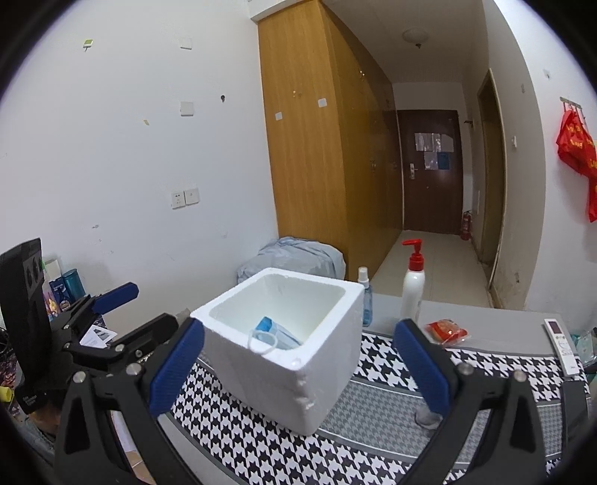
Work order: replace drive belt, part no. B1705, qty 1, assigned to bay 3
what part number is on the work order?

B1705

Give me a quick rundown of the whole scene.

A table with a black and white houndstooth cloth holds a white foam box, a couple of bottles and some smaller items. Behind it are a tall wooden cabinet and a hallway leading to a dark brown door. Black gripper parts with blue pads show in the foreground.

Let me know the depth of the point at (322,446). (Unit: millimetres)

224

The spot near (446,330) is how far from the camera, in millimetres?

364

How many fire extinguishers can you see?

There is one, on the floor near the door at the end of the hallway.

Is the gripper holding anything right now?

No, the blue-padded jaws are open and don't appear to be holding anything.

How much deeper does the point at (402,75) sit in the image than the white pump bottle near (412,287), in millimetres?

2092

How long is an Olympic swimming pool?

50 metres

